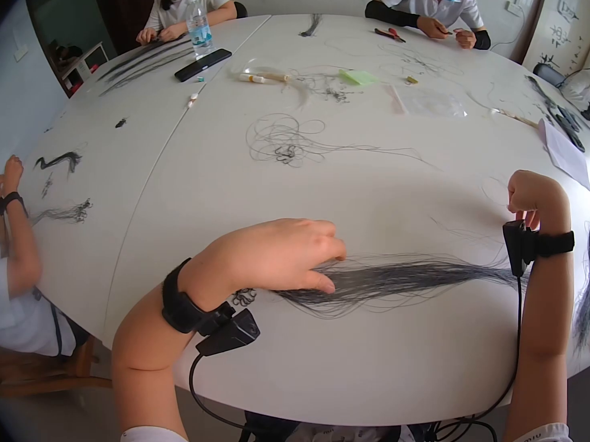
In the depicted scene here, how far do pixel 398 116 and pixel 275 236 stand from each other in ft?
1.14

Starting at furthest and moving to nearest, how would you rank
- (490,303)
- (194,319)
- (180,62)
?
(180,62)
(490,303)
(194,319)

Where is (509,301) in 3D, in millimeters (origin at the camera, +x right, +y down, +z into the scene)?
(284, 111, 223)

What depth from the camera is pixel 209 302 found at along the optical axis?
0.19m

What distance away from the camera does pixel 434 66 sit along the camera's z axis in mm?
512

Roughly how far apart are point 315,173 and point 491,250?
28.6cm

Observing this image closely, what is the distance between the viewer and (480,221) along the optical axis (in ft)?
0.96

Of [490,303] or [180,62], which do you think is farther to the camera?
[180,62]

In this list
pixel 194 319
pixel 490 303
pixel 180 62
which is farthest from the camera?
pixel 180 62

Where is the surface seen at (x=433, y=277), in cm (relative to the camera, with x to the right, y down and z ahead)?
(17.3, 7.3, 26.8)

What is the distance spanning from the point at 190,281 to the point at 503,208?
0.44 meters

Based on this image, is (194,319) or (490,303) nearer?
(194,319)

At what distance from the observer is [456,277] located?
262 millimetres

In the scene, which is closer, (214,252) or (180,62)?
(214,252)

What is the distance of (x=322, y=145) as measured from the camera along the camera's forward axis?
0.37 meters

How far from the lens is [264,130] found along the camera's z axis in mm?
397

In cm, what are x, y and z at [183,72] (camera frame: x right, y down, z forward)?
(-33.2, -42.3, 55.9)

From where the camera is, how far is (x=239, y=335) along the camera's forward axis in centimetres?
20.6

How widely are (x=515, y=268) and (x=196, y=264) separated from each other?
0.36 meters

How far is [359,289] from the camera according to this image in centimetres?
27.3

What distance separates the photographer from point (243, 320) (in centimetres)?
21.4

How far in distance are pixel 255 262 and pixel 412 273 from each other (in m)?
0.20

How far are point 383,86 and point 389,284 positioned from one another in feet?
1.33
